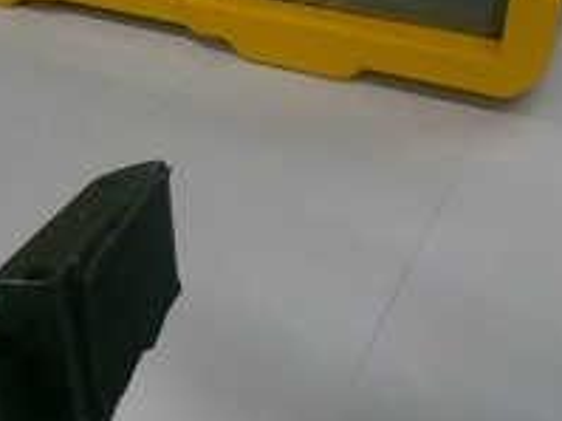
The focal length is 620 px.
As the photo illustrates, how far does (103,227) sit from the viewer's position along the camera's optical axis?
0.082 m

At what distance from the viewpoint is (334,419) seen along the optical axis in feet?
0.487

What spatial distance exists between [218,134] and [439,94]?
0.297ft

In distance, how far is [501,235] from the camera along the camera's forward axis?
18.7cm

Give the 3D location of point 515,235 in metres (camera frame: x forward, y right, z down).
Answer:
(0.187, 0.074, 0.008)

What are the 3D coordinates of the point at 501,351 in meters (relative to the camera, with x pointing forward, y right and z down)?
(0.158, 0.058, 0.037)

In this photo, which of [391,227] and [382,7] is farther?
[382,7]

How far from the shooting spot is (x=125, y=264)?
0.085m

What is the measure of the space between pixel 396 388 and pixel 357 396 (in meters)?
0.010

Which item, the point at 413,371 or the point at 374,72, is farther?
the point at 374,72

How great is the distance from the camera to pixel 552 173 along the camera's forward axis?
20.6 centimetres

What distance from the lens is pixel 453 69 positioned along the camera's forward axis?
0.741 feet

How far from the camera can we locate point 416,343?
0.162 m

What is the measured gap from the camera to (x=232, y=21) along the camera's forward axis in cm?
26.2

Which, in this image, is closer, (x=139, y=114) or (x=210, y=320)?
(x=210, y=320)

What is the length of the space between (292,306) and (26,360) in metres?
0.107

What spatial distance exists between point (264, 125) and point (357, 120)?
0.036m

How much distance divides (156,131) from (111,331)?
0.169 meters

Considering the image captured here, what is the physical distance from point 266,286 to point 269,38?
0.403 ft

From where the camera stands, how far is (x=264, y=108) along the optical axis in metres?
0.247

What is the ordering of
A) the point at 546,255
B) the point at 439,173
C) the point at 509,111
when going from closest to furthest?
the point at 546,255, the point at 439,173, the point at 509,111

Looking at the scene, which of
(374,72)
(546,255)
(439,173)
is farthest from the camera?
(374,72)

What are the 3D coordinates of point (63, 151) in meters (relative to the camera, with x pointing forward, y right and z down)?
(0.234, -0.080, -0.022)
